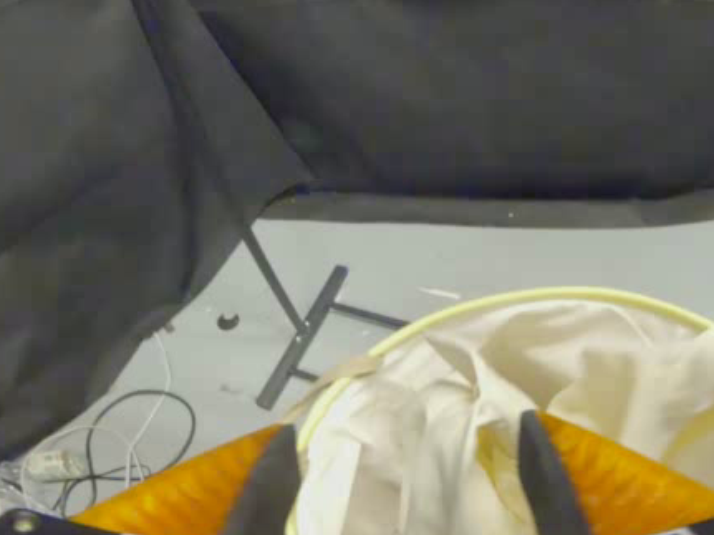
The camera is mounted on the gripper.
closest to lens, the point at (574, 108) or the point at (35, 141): The point at (35, 141).
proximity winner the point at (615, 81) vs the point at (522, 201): The point at (615, 81).
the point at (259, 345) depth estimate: 65 cm.
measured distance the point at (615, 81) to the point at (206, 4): 48 cm.
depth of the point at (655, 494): 9 cm.
